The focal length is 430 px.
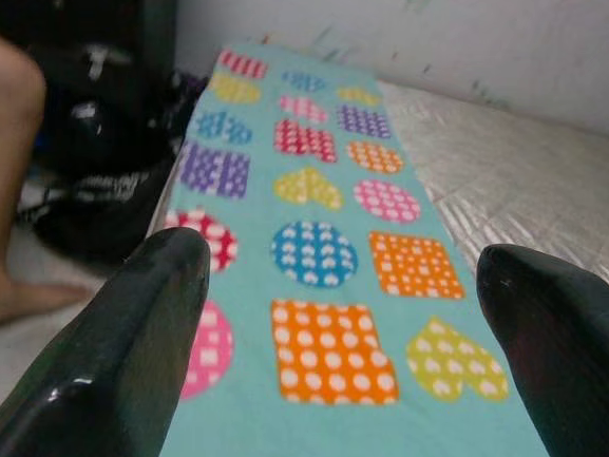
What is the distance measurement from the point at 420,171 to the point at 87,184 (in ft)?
2.584

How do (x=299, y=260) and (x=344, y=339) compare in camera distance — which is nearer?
(x=344, y=339)

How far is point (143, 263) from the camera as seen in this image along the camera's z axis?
80 mm

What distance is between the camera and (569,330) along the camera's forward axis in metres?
0.067

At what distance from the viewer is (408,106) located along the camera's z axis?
127.5cm

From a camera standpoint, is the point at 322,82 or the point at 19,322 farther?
the point at 322,82

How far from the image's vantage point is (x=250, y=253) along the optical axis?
23.95 inches

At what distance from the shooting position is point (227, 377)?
45.3 centimetres

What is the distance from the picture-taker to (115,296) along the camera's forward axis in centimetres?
7.0

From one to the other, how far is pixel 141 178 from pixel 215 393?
0.648m

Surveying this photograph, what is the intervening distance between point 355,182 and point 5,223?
0.646m

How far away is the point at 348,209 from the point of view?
756mm

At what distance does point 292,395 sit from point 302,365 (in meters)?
0.039

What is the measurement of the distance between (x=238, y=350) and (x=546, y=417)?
0.434m

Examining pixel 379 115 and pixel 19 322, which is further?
pixel 379 115

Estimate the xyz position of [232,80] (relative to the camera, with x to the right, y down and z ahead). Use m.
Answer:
(-0.173, -0.359, 1.050)

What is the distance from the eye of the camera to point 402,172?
3.004 ft

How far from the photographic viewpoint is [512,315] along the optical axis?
0.279ft

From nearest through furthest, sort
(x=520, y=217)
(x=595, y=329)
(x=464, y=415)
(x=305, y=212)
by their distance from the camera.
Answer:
(x=595, y=329), (x=464, y=415), (x=305, y=212), (x=520, y=217)

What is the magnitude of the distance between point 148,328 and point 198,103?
90.5 centimetres

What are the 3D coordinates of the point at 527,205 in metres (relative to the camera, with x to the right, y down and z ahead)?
(0.501, -0.052, 0.946)

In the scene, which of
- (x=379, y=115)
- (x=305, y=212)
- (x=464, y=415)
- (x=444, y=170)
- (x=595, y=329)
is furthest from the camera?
(x=379, y=115)

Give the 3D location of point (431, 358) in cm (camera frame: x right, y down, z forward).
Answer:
(16.0, 16.3, 53.4)
